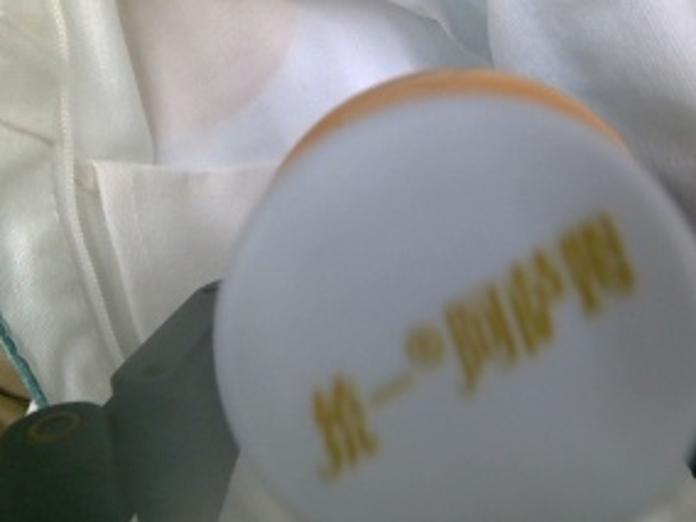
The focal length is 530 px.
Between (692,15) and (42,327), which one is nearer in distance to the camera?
(692,15)

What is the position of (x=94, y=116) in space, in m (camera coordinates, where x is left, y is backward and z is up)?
(0.076, -0.168, 0.044)

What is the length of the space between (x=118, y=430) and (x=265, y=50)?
167 millimetres

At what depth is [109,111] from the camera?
17.5 centimetres

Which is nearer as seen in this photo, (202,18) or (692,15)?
(692,15)

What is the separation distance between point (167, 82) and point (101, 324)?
0.339ft

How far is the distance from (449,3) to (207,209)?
10.9 cm

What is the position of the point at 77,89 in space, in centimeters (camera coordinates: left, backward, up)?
(7.7, -16.1, 4.9)

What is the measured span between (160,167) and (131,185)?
0.053ft

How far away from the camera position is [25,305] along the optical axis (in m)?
0.130

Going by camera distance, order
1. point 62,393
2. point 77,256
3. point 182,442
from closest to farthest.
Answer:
point 182,442 → point 62,393 → point 77,256

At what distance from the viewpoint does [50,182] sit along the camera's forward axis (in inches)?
5.83

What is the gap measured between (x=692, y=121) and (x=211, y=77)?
0.165 metres

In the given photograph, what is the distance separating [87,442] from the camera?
0.066 meters

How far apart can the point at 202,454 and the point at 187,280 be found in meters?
0.114

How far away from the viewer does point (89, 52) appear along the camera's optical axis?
0.549 ft

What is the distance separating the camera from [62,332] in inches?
5.35

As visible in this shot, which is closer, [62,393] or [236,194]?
[62,393]

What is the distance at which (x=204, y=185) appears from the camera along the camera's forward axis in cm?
20.1

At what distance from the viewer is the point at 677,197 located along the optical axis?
0.115 meters

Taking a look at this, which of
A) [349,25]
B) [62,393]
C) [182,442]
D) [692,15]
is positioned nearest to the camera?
[182,442]

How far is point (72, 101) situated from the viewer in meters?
0.159

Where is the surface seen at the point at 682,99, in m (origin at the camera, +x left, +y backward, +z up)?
(-0.070, -0.106, 0.034)
